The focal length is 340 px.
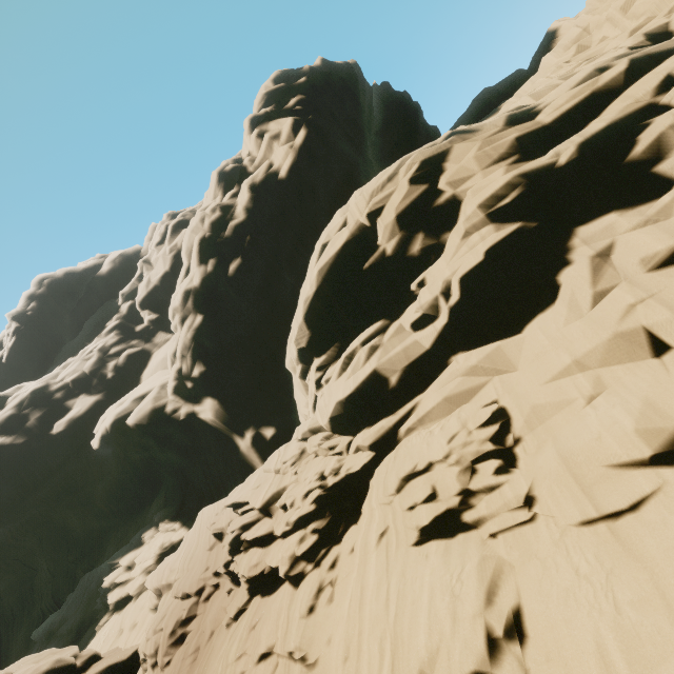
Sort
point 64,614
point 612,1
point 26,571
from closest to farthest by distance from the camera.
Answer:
point 612,1
point 64,614
point 26,571

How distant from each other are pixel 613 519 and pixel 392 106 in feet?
182

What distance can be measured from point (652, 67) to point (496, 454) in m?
14.0

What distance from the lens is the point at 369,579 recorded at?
401 inches

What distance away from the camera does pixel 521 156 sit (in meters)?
12.3

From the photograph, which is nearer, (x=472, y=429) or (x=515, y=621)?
(x=515, y=621)

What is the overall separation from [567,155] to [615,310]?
5251 mm

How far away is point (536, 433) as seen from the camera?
9734 millimetres

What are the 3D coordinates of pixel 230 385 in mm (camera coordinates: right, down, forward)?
(-10794, 4945, 34031)

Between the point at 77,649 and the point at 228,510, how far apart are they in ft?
24.8

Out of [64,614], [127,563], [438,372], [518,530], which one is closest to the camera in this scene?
[518,530]

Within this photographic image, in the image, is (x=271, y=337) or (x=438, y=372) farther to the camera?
(x=271, y=337)

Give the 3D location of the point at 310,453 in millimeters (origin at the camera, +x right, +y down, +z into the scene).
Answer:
(-1332, 5773, 16719)

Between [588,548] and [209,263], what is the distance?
35364 mm

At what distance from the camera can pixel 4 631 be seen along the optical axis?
40.4 metres

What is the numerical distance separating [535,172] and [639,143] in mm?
2623

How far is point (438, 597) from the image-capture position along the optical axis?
7.93 m

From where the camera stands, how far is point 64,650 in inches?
493

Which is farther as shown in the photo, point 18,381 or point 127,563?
point 18,381

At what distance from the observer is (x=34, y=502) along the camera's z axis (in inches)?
1507

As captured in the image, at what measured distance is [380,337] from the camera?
50.5 ft

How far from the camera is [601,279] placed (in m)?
10.1

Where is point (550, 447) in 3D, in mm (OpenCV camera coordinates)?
(5671, 2926, 8961)
